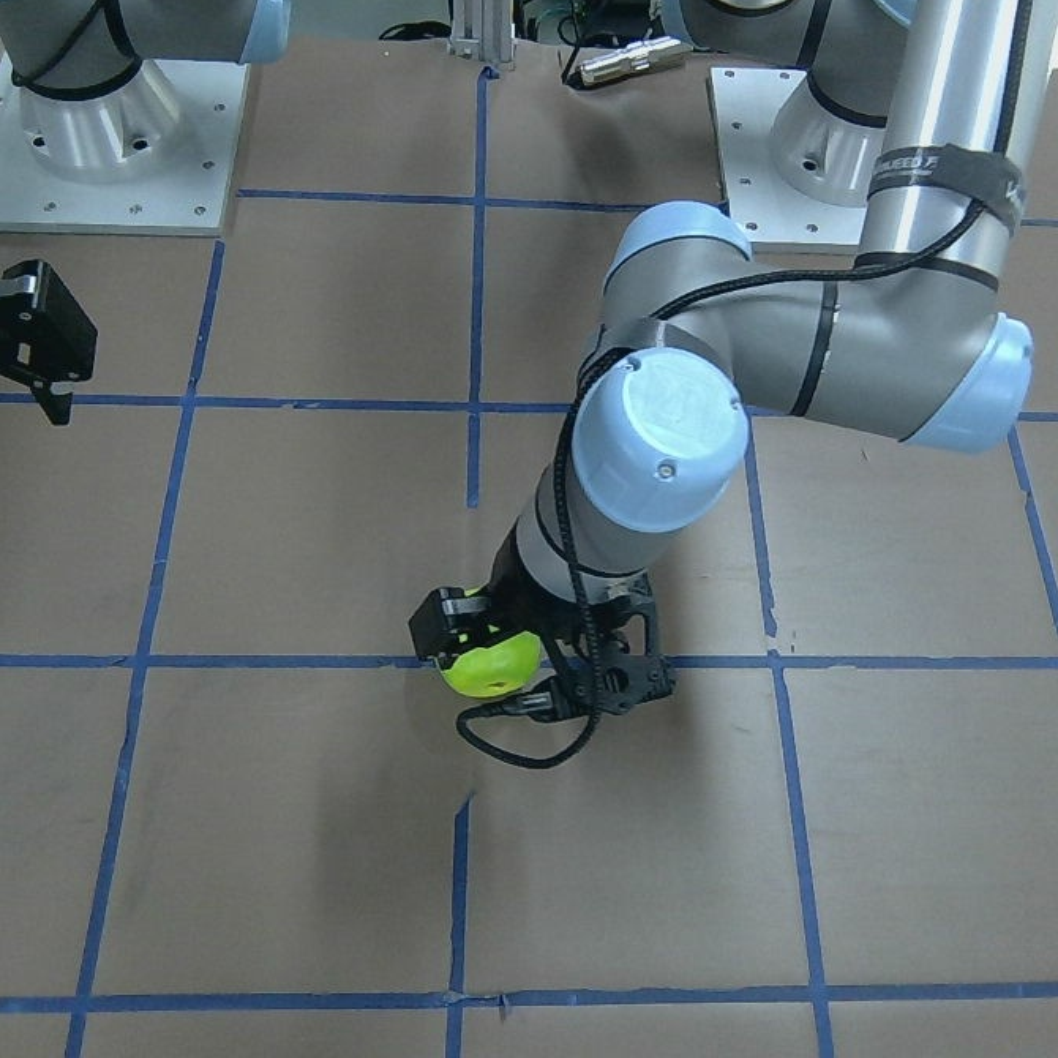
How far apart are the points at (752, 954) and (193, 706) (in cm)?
44.4
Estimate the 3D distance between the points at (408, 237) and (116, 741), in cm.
53.1
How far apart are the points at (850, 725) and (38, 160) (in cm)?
90.8
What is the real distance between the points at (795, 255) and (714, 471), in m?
0.648
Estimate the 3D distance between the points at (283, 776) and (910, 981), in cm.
46.3
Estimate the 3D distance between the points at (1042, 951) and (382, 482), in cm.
61.1
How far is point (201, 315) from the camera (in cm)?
100.7
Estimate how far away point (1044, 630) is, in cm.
88.8
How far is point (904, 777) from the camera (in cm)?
82.6
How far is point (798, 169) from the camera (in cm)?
108.9
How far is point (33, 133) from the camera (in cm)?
105.6
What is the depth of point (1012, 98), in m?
0.546
